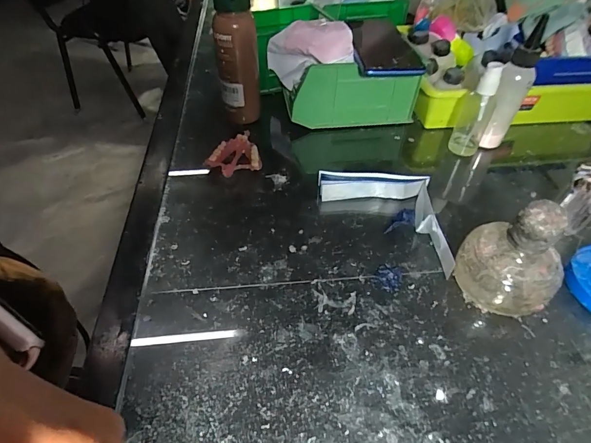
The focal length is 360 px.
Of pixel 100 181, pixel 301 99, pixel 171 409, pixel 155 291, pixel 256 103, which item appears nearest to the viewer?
pixel 171 409

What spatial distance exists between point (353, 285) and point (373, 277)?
0.067ft

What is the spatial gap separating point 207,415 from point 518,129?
0.521 m

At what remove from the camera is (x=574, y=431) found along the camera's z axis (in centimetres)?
24.8

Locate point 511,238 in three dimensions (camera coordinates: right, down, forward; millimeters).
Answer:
(165, 13, 279)

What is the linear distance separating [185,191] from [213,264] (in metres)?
0.109

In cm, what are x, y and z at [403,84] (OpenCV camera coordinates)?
(13.6, -17.3, 46.0)

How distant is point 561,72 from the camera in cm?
46.0

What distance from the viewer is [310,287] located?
0.322 meters

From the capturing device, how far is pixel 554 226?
0.807 feet

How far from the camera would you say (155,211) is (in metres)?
0.380

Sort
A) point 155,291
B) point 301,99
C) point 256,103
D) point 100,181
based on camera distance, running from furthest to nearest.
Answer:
point 100,181, point 256,103, point 301,99, point 155,291

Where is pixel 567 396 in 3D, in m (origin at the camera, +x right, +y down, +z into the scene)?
(0.196, 0.126, 0.262)

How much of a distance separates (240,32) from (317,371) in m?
0.371

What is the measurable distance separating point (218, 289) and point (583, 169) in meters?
0.356

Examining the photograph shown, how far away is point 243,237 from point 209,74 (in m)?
0.377

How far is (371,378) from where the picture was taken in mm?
269

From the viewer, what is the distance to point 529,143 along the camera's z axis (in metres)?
0.516

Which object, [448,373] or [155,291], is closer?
[448,373]

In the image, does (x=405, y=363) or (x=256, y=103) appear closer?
(x=405, y=363)

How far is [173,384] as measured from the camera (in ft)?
0.872

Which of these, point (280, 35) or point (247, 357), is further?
point (280, 35)

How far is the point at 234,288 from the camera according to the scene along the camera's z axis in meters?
0.322
